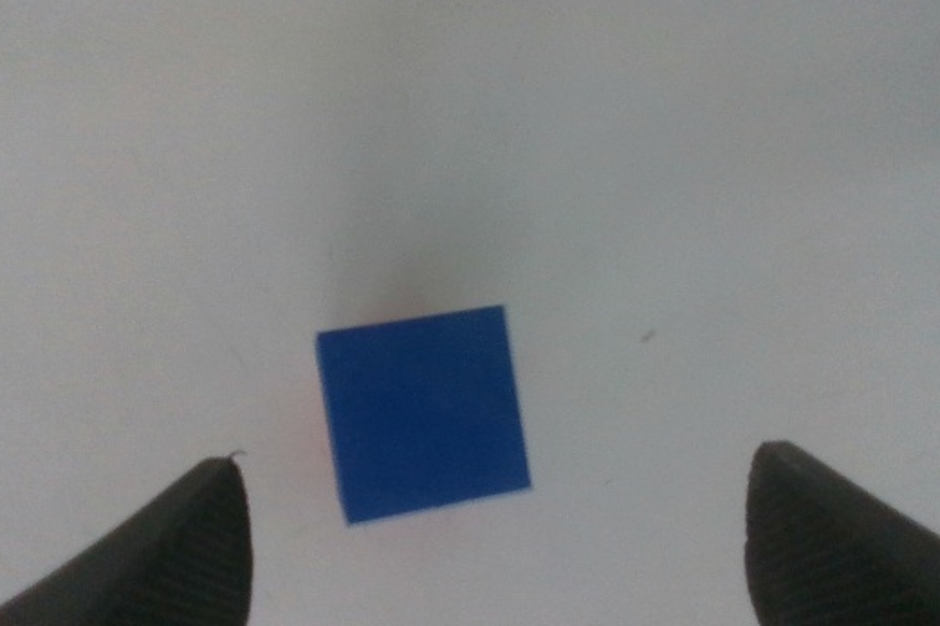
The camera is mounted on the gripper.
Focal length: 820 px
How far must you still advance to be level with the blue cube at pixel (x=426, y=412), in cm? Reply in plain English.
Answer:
Ignoring sideways offset, the blue cube at pixel (x=426, y=412) is ahead of the fingertips along the approach axis by 8.7 centimetres.
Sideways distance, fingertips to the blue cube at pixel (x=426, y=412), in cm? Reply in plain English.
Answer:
Relative to the jaws, the side-to-side position of the blue cube at pixel (x=426, y=412) is 1.5 centimetres to the left.
